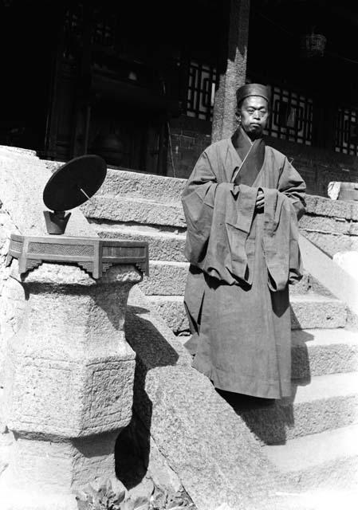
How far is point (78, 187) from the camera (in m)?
2.748
